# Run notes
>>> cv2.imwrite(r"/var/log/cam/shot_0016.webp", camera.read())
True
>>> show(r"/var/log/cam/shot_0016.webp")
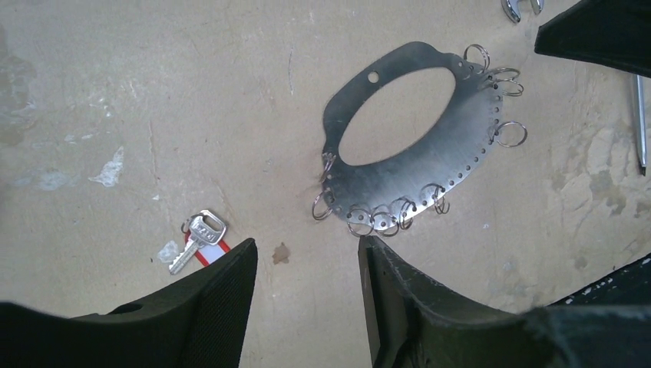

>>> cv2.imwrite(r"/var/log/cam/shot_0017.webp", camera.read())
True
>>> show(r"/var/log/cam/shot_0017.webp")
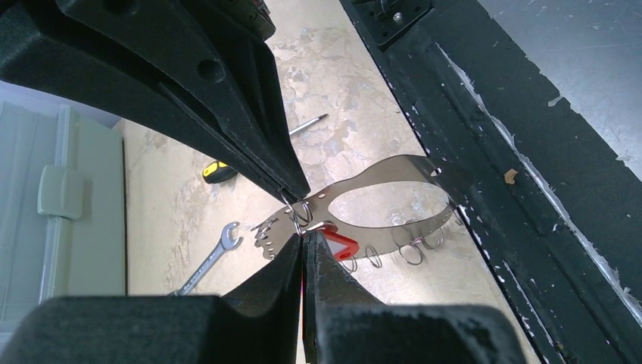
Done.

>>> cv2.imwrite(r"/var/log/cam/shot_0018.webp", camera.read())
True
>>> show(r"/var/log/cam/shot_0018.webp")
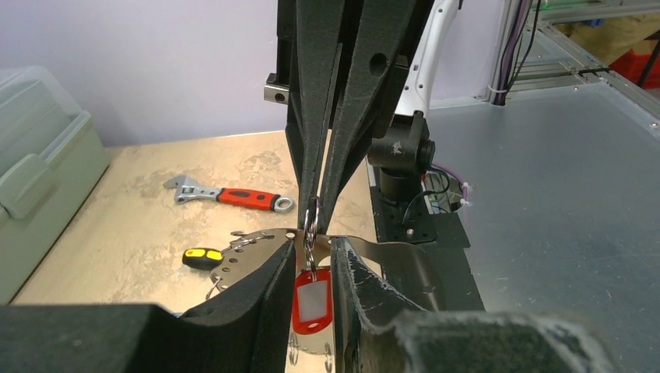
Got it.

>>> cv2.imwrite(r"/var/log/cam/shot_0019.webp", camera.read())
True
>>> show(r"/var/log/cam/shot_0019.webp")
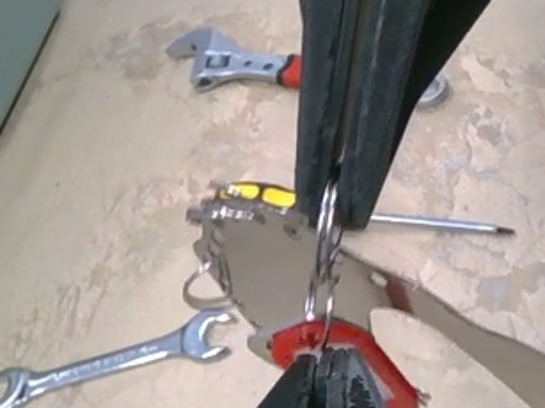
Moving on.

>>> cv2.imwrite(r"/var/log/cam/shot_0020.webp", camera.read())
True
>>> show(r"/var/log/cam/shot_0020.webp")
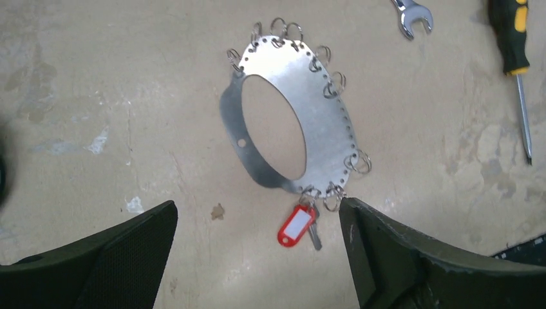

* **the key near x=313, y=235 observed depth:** 281 mm
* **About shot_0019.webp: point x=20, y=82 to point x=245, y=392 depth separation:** 277 mm
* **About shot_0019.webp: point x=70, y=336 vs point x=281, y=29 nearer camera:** point x=70, y=336
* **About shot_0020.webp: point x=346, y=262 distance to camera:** 284 mm
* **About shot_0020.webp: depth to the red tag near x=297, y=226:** 273 mm
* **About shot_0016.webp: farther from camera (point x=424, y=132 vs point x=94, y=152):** point x=424, y=132
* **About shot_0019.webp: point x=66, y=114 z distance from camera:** 688 mm
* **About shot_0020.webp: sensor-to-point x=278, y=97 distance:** 280 mm
